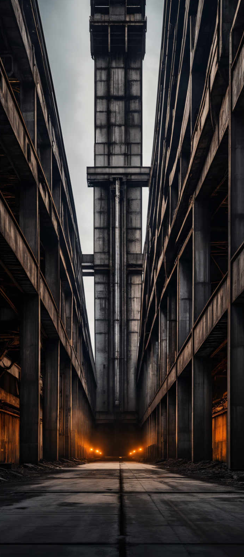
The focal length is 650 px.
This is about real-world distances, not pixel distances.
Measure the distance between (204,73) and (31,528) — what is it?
22554 millimetres

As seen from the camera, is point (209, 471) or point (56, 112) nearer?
point (209, 471)

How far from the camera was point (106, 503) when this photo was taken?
846cm

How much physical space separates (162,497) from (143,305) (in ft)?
165

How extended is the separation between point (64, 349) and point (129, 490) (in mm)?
25913

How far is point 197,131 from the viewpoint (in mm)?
22151

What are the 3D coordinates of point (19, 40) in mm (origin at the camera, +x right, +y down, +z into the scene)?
(-3624, -8400, 22668)

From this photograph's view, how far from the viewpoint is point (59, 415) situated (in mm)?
37393

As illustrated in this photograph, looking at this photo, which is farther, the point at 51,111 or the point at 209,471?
the point at 51,111

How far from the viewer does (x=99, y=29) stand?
66.0 metres

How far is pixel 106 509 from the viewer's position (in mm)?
7642

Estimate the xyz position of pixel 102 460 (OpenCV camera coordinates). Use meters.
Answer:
(-1.60, 14.71, 53.16)

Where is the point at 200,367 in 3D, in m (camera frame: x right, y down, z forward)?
(2.97, 3.34, 24.61)

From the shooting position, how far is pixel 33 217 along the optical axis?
2441 centimetres

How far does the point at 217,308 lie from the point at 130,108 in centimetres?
5142

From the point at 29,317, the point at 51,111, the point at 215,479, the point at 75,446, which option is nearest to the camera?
the point at 215,479

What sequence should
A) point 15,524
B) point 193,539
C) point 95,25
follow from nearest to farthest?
point 193,539
point 15,524
point 95,25

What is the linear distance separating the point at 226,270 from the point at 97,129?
3994cm

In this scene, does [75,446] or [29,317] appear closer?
[29,317]

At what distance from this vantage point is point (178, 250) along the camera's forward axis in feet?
109

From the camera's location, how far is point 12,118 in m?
19.9

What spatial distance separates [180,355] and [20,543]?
2486 cm

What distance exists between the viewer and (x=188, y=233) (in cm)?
2917
